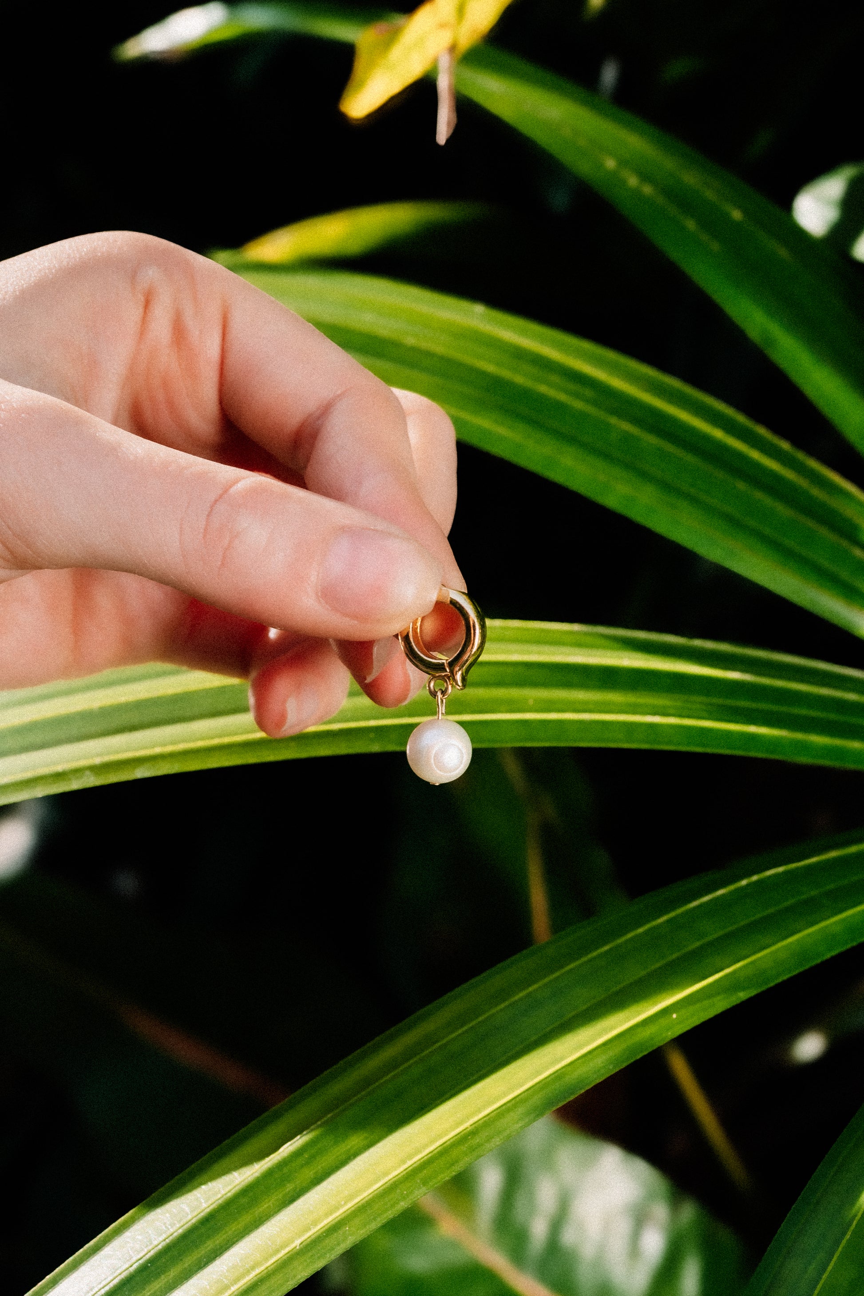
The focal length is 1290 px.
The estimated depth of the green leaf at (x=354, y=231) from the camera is two hundred sixty-five millimetres.
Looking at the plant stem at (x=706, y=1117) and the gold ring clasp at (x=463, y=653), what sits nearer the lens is the gold ring clasp.
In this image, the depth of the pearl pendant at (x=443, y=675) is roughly one hundred seventy-four millimetres.
